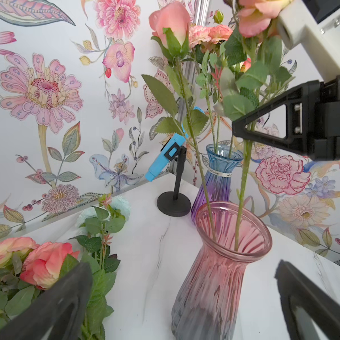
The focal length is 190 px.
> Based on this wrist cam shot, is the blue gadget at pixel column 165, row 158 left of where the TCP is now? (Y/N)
Y
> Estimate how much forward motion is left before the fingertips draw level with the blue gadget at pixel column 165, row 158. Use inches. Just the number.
15.9
